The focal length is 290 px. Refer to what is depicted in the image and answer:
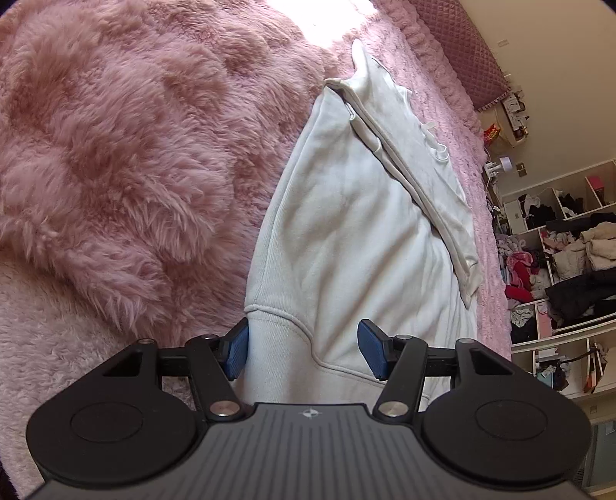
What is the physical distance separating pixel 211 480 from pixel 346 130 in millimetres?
303

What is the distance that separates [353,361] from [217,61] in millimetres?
239

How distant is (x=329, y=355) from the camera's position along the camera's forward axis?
0.624ft

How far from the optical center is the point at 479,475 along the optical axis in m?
0.035

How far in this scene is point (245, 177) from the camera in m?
0.176

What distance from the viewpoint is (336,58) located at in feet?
1.017

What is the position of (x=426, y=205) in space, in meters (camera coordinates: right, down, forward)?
(0.164, -0.073, 0.377)

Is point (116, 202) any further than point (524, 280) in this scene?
No

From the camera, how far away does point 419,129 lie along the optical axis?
19.82 inches

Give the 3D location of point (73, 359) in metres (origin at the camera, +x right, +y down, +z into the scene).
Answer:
(-0.106, 0.046, 0.092)

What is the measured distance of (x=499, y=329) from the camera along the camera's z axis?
0.654 metres

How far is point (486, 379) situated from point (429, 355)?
0.028 m

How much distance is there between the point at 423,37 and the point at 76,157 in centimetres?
185.1

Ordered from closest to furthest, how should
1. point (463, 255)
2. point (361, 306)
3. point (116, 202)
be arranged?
point (116, 202) < point (361, 306) < point (463, 255)

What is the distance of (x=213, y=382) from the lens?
2.79 inches

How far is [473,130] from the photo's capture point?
4.890 feet

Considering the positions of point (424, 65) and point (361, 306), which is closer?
point (361, 306)

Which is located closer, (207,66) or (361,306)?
(207,66)

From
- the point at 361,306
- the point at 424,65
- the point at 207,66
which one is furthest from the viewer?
the point at 424,65

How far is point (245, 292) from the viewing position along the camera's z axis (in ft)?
0.524

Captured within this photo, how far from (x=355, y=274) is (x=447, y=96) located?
171.4 centimetres

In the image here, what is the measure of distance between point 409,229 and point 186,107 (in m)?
0.270

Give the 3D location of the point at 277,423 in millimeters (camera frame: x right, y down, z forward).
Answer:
(-7, 36, 56)
